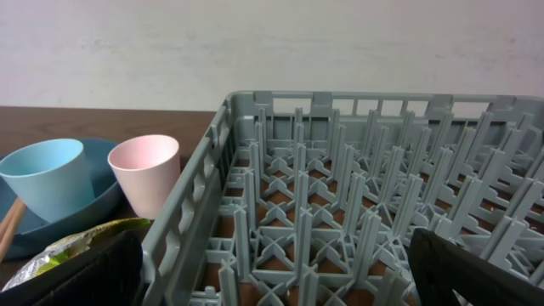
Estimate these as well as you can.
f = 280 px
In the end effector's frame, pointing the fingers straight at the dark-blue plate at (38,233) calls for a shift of 22.0 cm to the left and 10.7 cm down.
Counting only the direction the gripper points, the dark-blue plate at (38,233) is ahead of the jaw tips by 13.0 cm.
